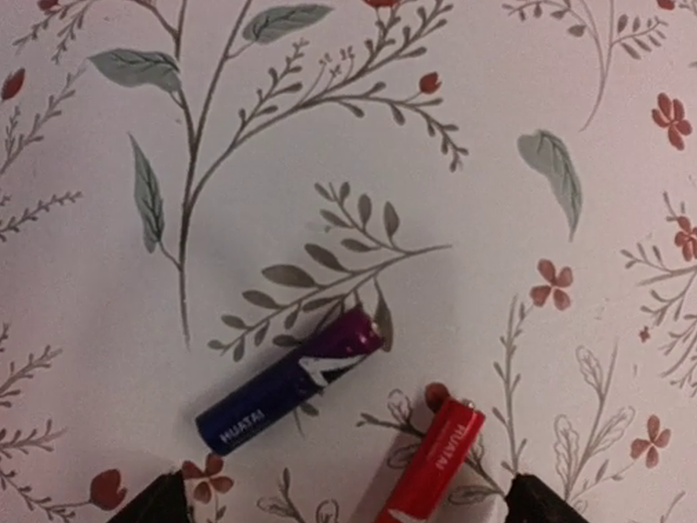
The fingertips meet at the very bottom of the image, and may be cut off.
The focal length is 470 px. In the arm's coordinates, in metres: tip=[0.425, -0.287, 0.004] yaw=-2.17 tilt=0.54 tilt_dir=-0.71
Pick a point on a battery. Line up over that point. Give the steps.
Battery: pixel (423, 485)
Spot straight below the gripper: (346, 494)
Error right in the picture ≈ 0.016 m
Error up in the picture ≈ 0.005 m
Picture right, in the arm's axes = (cos(yaw), sin(yaw)) = (cos(-2.17), sin(-2.17)) = (-0.564, -0.826)
Picture up, in the arm's axes = (-sin(yaw), cos(yaw)) = (0.826, -0.564)
Move = error right * picture right + error up * picture up = 0.016 * (-0.564, -0.826) + 0.005 * (0.826, -0.564) = (-0.005, -0.016) m
Target = tip + move = (0.425, -0.287) + (-0.005, -0.016) = (0.420, -0.303) m
Length of the move = sqrt((-0.005)^2 + (-0.016)^2) = 0.017 m
Already lined up (within 0.02 m)? 0.017 < 0.02, so yes
